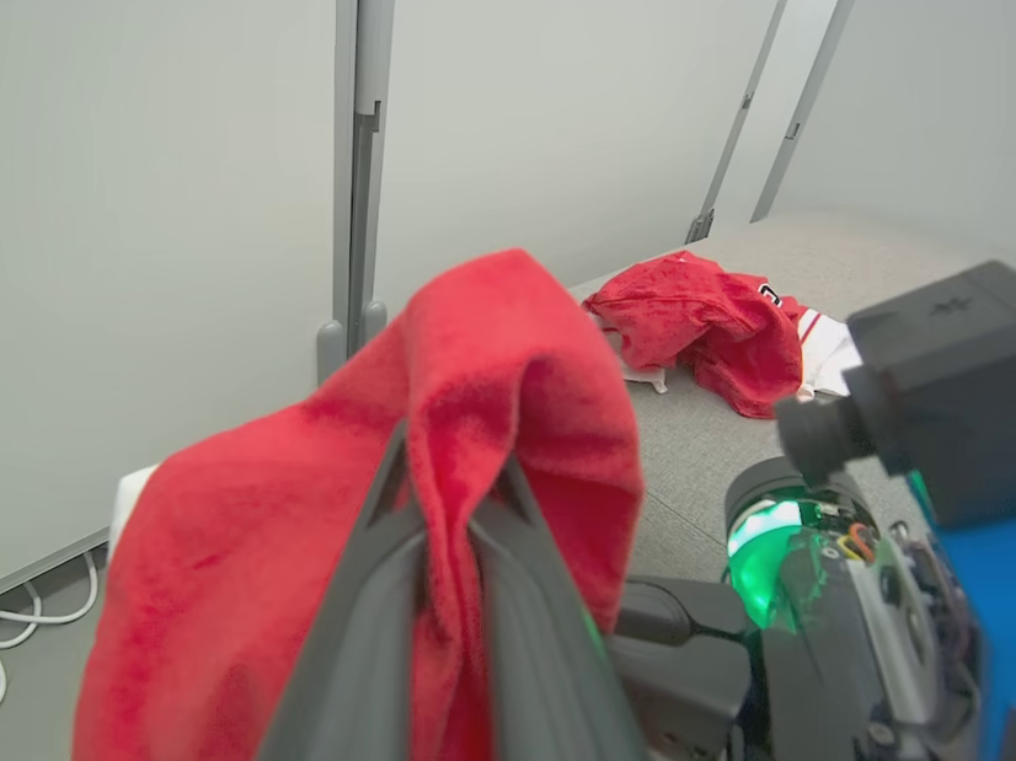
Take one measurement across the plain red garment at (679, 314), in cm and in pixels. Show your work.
True span ≈ 16.7 cm
Opposite edges: (606, 283), (801, 366)
Span in the image = √((801 - 606)² + (366 - 283)²) = 212 px
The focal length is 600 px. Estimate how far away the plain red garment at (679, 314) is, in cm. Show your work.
Depth = focal length × true span / span in the image = 600 × 16.7 / 212 = 47.3 cm
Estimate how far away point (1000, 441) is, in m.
0.080
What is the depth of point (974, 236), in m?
1.119
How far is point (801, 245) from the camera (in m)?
0.866
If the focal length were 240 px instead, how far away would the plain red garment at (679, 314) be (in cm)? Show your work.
Depth = focal length × true span / span in the image = 240 × 16.7 / 212 = 18.9 cm
